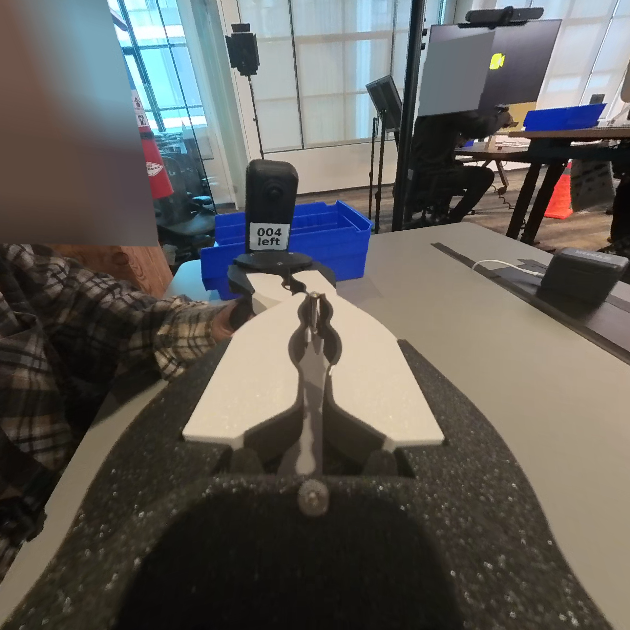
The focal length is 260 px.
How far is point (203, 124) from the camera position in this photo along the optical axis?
12.381 ft

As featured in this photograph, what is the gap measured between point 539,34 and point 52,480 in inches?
214.17

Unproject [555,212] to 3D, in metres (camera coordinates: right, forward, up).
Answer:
(2.702, 2.975, 1.158)

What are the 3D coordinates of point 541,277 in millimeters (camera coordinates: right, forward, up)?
(373, 435, 61)

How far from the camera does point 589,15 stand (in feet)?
13.70

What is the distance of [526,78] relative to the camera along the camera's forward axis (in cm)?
339.3

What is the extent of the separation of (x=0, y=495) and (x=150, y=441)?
0.27m

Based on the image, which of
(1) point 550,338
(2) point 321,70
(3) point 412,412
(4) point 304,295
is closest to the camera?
(3) point 412,412

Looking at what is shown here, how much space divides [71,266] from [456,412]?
435mm

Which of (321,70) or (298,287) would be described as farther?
(321,70)

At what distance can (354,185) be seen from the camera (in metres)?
4.86

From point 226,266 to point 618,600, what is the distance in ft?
1.58

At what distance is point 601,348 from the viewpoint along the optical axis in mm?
312

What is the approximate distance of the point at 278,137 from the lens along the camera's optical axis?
14.132 feet

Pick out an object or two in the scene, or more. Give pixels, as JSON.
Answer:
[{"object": "white cable", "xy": [503, 262]}, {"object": "screw", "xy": [313, 312]}]

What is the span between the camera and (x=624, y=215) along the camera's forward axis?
1724 mm

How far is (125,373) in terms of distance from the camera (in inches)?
11.95

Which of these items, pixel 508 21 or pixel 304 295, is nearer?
pixel 304 295
